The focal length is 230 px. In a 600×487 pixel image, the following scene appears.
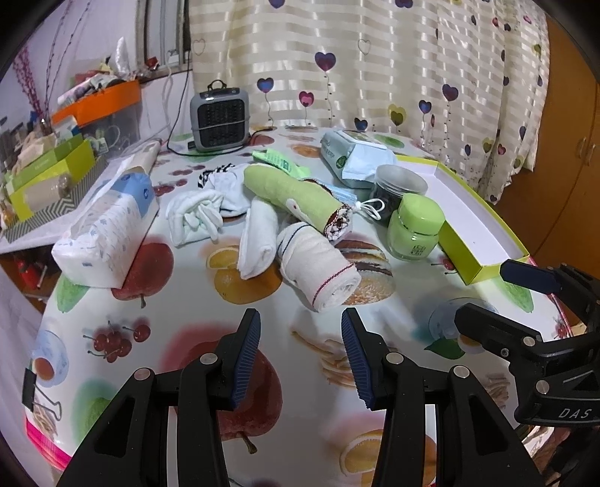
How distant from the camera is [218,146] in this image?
1.377 feet

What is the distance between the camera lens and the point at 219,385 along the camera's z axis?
67 mm

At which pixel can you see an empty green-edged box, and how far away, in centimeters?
(476, 221), 31.3 centimeters

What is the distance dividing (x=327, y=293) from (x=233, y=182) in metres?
0.173

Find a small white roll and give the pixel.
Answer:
(257, 244)

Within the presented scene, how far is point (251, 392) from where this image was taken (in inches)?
5.54

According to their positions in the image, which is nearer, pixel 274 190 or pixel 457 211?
pixel 274 190

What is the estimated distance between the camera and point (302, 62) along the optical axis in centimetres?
48.4

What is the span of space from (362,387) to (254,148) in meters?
0.474

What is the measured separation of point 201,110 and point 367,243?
379 millimetres

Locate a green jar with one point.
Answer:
(413,229)

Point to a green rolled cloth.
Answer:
(296, 195)

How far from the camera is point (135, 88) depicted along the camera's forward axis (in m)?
0.415

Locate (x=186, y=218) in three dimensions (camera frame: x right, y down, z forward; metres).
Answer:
(-0.113, -0.036, 0.210)

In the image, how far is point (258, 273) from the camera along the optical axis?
0.667ft

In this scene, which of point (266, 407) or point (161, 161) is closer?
point (266, 407)

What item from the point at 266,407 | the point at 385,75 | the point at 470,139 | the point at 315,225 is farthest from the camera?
the point at 470,139

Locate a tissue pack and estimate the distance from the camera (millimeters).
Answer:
(109,232), 167 millimeters

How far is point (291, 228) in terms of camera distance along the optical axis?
0.652ft

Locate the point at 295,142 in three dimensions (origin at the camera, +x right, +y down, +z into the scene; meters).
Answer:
(-0.009, -0.255, 0.480)

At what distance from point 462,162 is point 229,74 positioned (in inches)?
35.27

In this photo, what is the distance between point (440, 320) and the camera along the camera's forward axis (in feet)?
0.613

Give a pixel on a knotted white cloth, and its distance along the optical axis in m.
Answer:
(195,219), 0.220 m
